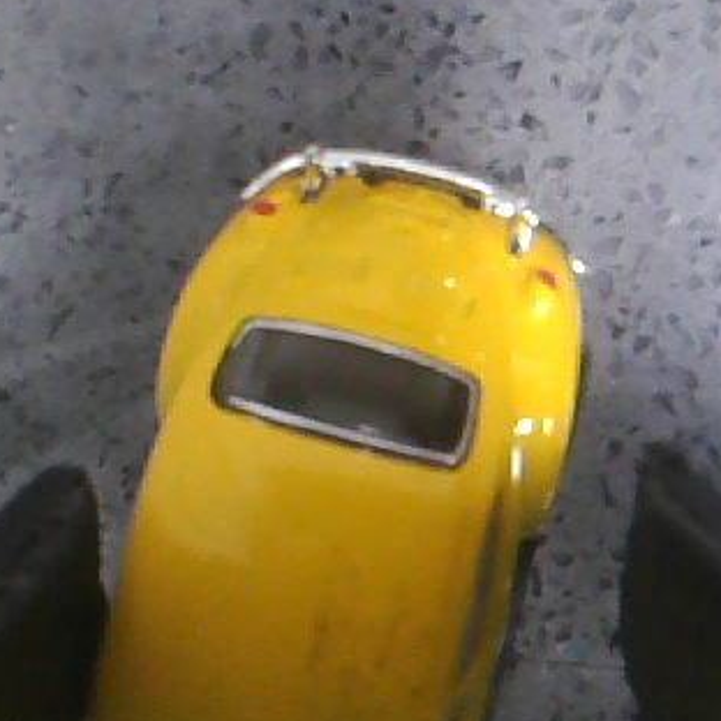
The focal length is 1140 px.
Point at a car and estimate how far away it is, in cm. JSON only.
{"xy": [368, 377], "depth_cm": 10.9}
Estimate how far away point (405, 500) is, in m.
0.104
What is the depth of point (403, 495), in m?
0.104
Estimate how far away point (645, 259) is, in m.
0.136
